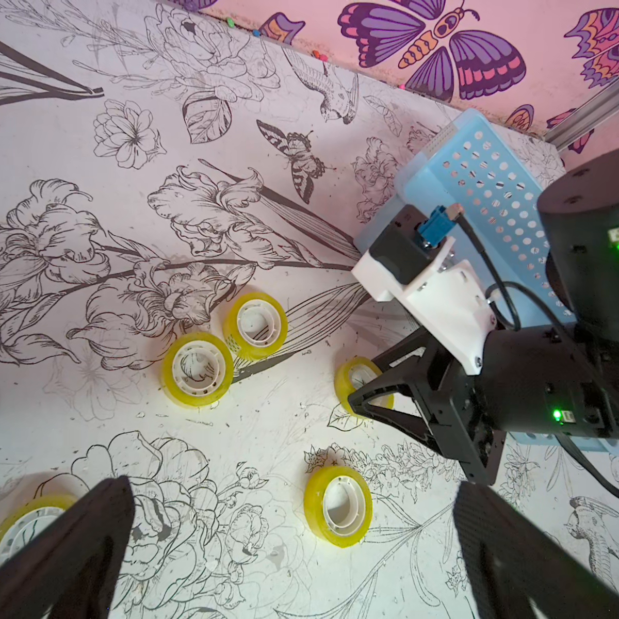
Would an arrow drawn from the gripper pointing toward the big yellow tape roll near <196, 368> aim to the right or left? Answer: left
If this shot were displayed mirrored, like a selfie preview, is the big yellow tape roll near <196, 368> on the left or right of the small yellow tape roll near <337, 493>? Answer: right
